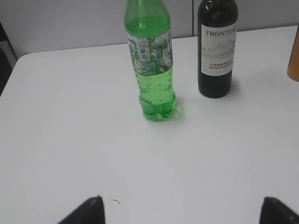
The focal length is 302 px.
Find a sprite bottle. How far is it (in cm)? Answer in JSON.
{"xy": [152, 68], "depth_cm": 43.0}
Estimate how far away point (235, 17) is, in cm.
43.2
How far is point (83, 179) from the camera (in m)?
0.433
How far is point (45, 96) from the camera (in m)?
0.569
